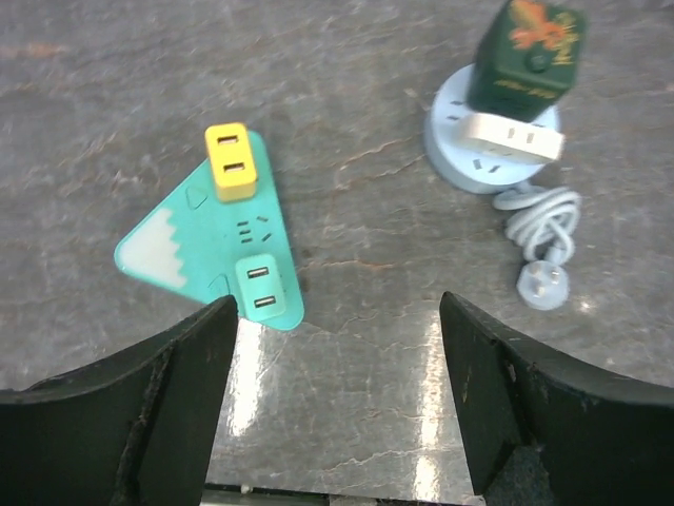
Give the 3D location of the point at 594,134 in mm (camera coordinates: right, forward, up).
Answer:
(218, 354, 104)

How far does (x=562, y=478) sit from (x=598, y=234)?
13.21 inches

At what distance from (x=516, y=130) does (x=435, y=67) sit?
0.125 m

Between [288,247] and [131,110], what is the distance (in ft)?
0.573

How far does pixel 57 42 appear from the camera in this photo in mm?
331

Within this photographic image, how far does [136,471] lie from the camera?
3.03 inches

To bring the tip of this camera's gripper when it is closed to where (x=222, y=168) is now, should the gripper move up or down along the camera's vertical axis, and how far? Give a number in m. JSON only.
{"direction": "up", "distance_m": 0.072}

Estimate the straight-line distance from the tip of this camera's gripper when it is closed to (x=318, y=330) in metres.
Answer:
0.183

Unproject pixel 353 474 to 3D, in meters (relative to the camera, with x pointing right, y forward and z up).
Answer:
(0.008, 0.320, -0.172)

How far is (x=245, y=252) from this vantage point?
29.2 centimetres

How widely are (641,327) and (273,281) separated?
0.312 metres

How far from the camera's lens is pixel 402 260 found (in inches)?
13.19

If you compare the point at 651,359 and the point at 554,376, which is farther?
the point at 651,359

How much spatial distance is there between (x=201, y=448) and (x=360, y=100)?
0.298 metres

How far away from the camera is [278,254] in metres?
0.298

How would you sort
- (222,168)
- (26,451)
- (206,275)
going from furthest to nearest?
(206,275), (222,168), (26,451)

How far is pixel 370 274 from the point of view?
333mm

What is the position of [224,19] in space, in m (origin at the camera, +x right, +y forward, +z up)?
(-0.098, 0.341, 0.196)

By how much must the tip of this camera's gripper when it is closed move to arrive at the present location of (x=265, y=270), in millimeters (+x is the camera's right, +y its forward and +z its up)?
(-45, 101, 9)

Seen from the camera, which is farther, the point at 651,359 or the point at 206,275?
the point at 651,359

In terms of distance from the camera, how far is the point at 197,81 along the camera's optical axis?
0.336 m

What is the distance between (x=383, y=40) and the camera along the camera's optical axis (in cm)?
34.8

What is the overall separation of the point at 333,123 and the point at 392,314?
6.42 inches

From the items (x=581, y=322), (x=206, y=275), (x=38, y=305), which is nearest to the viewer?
(x=206, y=275)

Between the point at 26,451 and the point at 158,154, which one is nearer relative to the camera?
the point at 26,451

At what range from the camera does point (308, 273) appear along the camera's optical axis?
0.330 m

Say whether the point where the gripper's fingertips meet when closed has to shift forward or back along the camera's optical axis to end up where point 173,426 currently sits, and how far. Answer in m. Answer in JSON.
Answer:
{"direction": "back", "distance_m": 0.056}
